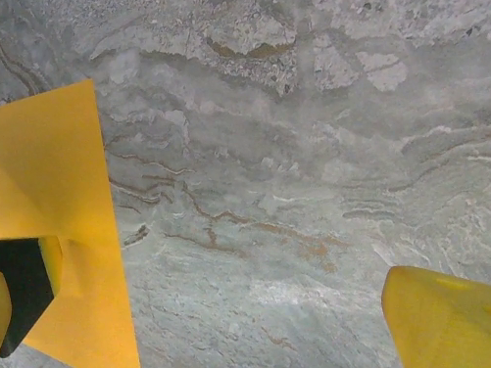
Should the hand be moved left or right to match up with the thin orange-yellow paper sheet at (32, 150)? left
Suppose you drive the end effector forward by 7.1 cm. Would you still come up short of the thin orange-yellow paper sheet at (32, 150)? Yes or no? Yes
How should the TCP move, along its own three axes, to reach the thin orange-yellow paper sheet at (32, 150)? Left 11.2 cm / down 4.6 cm / forward 17.0 cm
